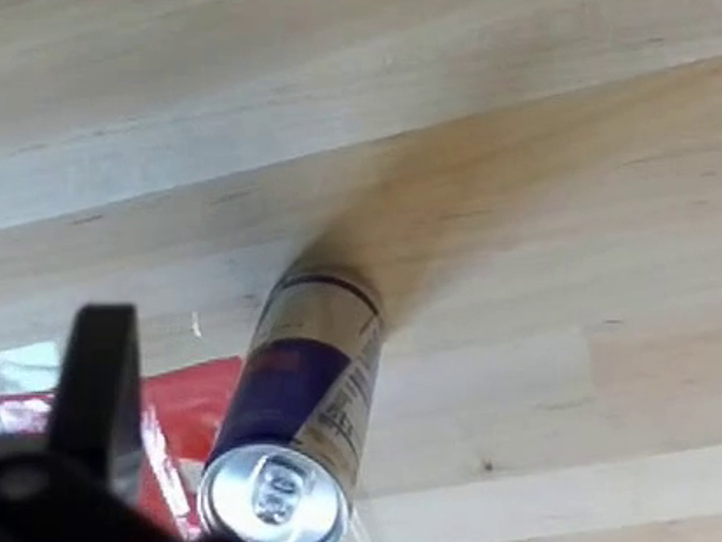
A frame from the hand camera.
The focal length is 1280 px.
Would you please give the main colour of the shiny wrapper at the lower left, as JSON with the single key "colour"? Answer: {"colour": "red"}
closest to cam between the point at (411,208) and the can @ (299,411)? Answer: Pretty sure it's the can @ (299,411).
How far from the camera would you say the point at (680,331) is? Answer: Somewhere near 53.6 cm.
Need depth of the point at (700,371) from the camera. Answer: The depth is 54.4 cm.
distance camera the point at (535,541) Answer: 59.1 cm, roughly.
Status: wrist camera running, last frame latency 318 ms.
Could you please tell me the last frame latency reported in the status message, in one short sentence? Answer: The last frame latency was 318 ms.
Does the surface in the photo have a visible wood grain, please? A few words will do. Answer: Yes, it does.
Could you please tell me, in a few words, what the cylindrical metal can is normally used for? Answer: Holding a drink
